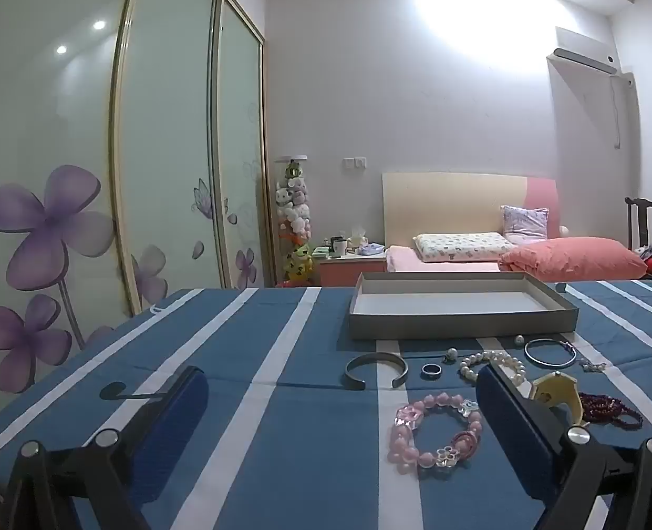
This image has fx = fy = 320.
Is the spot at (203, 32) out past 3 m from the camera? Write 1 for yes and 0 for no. 0
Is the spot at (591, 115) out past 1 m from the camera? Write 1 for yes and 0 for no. 1
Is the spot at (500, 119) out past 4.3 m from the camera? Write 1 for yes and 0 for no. 0
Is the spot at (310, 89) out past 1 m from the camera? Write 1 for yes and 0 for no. 1
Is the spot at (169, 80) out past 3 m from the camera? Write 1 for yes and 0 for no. 0
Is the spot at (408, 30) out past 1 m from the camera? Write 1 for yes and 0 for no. 1
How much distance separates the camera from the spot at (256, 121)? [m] 2.19 m.
